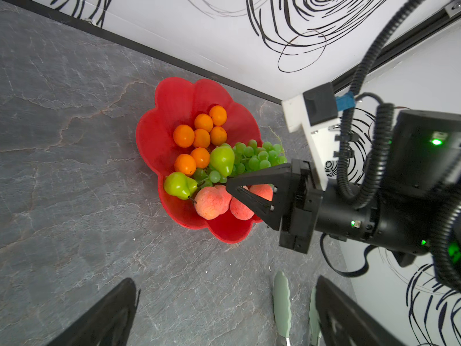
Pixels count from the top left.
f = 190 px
The in-plane displacement between the gripper axis and the fruit bowl near (179, 93) amounts to 0.068 meters to the left and 0.060 meters up.
Projected onto the approach axis, the distance from the fingertips to the peaches near (210, 202) comes to 0.152 meters.
Compared with the fingertips, the grapes near (260, 156) sits off to the side by 0.061 meters to the right.
